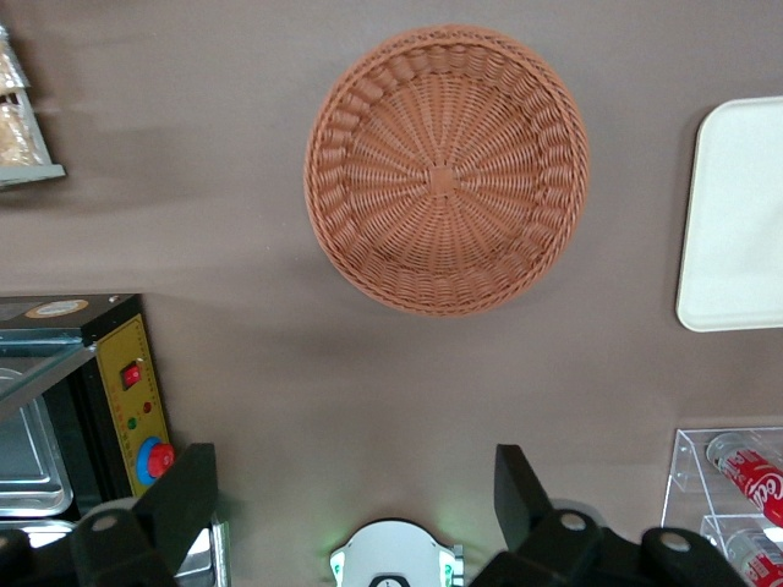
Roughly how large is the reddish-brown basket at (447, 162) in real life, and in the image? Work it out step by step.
Actual size ≈ 28.9 cm
Opposite edges: (446, 26), (446, 314)
Size in the image = 314 - 26 = 288 px
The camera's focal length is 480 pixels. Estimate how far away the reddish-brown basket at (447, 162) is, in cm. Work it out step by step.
Distance = focal length * actual size / size in the image = 480 * 28.9 / 288 = 48.2 cm
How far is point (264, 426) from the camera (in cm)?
65.8
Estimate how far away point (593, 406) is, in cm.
63.1
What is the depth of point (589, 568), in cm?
9.4
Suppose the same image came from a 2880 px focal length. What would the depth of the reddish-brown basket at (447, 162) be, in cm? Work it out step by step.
Distance = focal length * actual size / size in the image = 2880 * 28.9 / 288 = 289.0 cm
